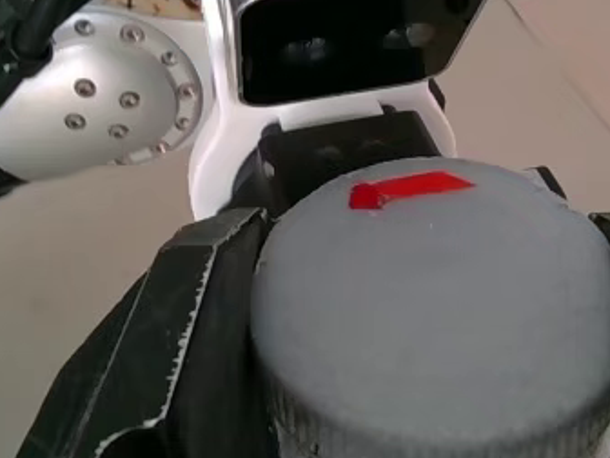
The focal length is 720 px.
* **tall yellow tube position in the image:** not in view
* **closer one (the ribbed round lid located at (438, 311), point (135, 93)):** the ribbed round lid located at (438, 311)
